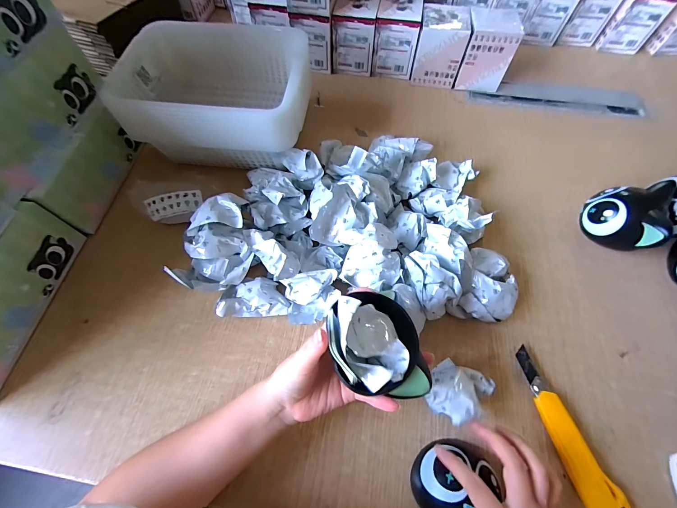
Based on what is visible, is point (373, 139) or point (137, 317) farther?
point (373, 139)

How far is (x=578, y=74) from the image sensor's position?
748 mm

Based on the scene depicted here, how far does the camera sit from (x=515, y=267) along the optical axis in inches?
17.57

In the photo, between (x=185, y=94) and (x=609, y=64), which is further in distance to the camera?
(x=609, y=64)

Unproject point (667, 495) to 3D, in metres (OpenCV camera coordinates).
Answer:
(0.351, 0.257, 0.323)

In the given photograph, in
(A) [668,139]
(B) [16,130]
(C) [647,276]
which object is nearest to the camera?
(B) [16,130]

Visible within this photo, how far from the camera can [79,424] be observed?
0.366 m

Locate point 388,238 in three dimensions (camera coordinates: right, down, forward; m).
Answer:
(0.063, -0.020, 0.382)

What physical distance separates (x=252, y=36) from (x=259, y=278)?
39.6cm

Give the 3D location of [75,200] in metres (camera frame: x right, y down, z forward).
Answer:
(-0.383, -0.077, 0.441)

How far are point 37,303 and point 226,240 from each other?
286 millimetres

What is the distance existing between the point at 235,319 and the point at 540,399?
0.391 metres

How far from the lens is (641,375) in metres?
0.378

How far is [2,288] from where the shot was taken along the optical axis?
37.5 centimetres

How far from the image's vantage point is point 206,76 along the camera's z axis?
51.9cm

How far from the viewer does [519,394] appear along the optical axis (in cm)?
36.9

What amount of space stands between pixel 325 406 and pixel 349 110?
546mm

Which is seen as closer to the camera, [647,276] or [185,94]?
[647,276]

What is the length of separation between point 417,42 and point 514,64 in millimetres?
325

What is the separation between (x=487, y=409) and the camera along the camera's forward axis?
1.207 ft

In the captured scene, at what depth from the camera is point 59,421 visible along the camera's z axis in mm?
369

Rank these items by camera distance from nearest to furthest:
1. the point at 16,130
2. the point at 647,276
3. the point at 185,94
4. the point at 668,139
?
1. the point at 16,130
2. the point at 647,276
3. the point at 185,94
4. the point at 668,139

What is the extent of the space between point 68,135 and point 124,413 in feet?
1.262
